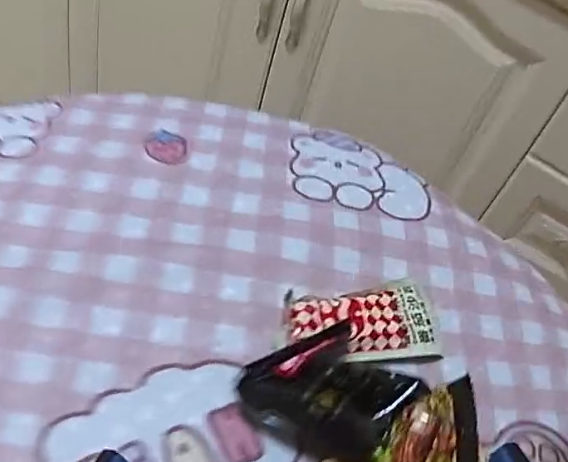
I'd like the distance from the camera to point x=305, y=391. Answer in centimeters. 16.5 centimeters
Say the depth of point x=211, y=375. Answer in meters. 0.181 meters
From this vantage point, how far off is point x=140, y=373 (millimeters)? 176 millimeters
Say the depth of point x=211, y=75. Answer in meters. 0.818 meters
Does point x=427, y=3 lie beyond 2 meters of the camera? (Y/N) N
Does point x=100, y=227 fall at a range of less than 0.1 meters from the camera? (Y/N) N
